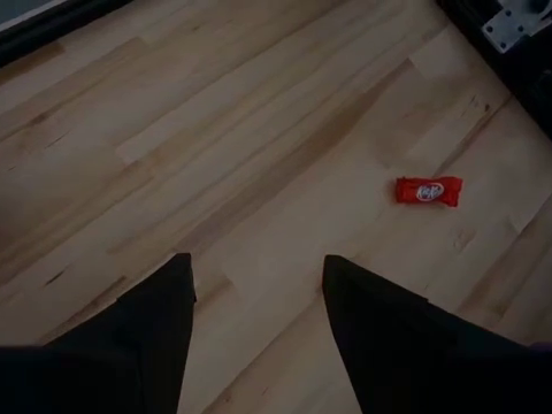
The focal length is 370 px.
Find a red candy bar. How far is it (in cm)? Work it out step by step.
Location: (416, 190)
Opposite edges: (396, 192), (460, 192)
Apparent span = 460 − 396 = 64 px
Physical span ≈ 7.7 cm
Distance = focal length × physical span / apparent span = 370 × 7.7 / 64 = 44.5 cm
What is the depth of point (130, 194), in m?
0.37
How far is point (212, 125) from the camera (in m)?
0.41
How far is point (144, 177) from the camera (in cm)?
38.2
